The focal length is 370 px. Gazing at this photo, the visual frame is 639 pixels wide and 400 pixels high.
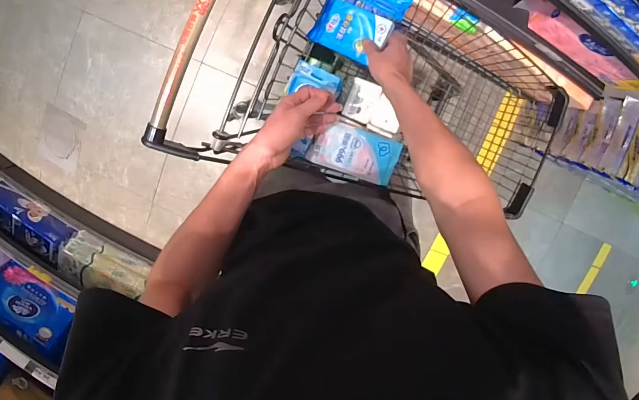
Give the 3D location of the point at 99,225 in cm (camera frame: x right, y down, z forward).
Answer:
(-98.9, 15.1, 147.5)

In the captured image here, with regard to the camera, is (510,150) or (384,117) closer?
(384,117)

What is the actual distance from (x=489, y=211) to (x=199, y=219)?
32.7 centimetres

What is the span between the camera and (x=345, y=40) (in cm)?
59.8

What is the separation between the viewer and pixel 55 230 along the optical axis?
119.5 cm

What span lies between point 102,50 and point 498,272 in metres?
1.55

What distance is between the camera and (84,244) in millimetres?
1261

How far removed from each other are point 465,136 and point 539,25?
14.75 inches

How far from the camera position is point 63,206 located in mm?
1432

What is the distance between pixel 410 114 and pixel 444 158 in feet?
0.33

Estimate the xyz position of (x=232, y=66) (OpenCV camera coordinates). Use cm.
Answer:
(-33.1, -48.6, 129.9)

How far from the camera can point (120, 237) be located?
4.915 feet

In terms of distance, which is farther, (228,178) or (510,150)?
(510,150)

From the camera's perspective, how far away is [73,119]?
1320 millimetres

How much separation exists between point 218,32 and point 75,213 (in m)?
1.04

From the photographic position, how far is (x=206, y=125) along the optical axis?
1.34 meters

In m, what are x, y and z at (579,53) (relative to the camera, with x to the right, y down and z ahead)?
(0.696, -0.367, 0.762)

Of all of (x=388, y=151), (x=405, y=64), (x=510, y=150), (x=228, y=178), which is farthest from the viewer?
(x=510, y=150)

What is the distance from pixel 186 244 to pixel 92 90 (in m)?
1.26

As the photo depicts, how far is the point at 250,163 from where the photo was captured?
1.551 feet

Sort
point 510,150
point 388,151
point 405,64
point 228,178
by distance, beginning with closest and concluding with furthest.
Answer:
1. point 228,178
2. point 405,64
3. point 388,151
4. point 510,150

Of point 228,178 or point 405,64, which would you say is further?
point 405,64

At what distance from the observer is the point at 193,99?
1.32 meters
